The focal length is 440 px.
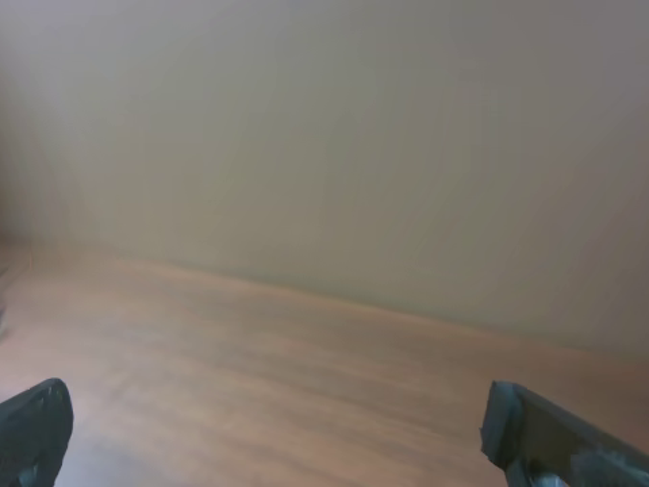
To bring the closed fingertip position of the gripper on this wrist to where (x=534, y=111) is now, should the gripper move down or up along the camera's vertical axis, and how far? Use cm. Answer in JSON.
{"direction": "up", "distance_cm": 19.3}

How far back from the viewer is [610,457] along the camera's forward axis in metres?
0.067

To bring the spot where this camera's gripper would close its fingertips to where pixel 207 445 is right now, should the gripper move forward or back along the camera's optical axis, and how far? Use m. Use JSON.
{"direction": "forward", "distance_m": 0.317}

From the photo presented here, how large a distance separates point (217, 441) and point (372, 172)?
404 mm

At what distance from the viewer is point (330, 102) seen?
623mm

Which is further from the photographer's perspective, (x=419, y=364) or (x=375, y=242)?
(x=375, y=242)

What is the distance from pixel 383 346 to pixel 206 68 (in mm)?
492

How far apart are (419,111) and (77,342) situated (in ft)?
1.805

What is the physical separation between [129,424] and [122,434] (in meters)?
0.015

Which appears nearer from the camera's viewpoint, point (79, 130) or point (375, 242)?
point (375, 242)

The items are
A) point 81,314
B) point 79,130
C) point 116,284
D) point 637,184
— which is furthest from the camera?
point 79,130

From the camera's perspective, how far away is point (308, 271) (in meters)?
0.723

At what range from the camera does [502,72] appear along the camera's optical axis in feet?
1.797

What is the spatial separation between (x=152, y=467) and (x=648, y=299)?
60.0 centimetres

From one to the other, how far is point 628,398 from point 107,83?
2.873ft

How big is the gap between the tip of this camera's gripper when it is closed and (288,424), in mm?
383

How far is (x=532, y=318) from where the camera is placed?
2.062ft

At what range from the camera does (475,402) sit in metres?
0.494

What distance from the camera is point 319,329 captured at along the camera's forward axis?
24.48 inches

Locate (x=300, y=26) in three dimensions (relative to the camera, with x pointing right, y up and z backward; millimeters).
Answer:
(-34, 301, -604)

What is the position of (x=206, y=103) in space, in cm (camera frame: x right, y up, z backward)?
(-19.0, 22.4, -68.6)

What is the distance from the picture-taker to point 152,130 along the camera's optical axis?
737 mm

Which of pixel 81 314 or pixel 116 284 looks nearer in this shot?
pixel 81 314

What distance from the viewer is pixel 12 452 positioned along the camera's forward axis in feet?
0.230

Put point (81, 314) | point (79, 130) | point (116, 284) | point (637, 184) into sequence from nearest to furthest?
point (637, 184), point (81, 314), point (116, 284), point (79, 130)

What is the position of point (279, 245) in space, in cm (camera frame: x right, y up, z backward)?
(-7.6, -0.3, -72.6)

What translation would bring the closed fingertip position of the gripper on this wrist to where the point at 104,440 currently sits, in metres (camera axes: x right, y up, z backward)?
(-0.205, -0.158, -0.314)
